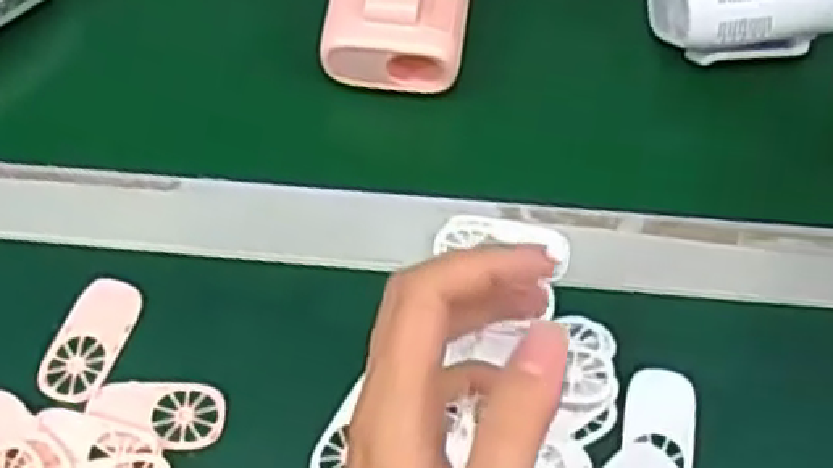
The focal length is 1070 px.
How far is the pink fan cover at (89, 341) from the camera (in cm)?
46.7
